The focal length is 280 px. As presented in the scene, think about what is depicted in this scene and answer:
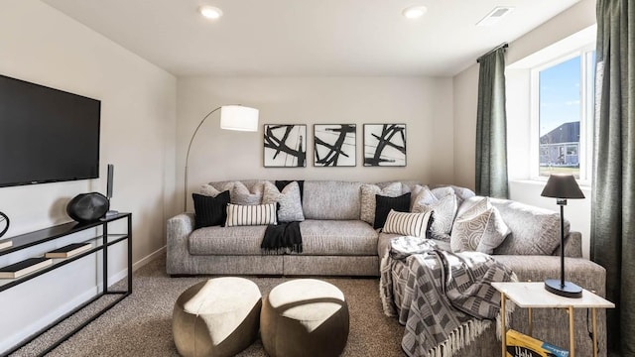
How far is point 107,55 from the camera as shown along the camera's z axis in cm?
270

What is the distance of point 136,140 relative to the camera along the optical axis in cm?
311

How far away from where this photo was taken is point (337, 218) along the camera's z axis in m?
3.55

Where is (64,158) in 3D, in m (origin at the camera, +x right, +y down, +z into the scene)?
(-1.96, -0.16, 2.18)

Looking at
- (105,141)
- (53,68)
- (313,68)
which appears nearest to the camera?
(53,68)

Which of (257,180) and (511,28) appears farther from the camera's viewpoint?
(257,180)

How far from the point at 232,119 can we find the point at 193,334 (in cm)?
218

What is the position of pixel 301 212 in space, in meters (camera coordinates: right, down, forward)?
(-0.20, 0.42, 3.44)

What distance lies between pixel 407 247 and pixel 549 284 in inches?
35.6

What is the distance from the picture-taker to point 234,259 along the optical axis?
2.93 metres

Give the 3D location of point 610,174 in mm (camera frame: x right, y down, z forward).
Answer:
(1869, -28, 1797)

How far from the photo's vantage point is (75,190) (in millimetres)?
2369

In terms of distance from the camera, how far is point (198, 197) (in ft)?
10.5

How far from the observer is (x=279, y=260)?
9.63 ft

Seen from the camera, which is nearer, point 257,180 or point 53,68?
point 53,68

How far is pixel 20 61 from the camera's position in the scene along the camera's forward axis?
193cm

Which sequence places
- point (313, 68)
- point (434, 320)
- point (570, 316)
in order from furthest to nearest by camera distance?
point (313, 68), point (434, 320), point (570, 316)

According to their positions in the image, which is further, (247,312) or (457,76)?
(457,76)

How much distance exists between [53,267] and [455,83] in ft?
15.0

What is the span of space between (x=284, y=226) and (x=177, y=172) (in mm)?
1954

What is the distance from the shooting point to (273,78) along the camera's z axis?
3938 millimetres

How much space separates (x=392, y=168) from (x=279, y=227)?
1.87 meters

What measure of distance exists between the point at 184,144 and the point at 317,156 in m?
1.89
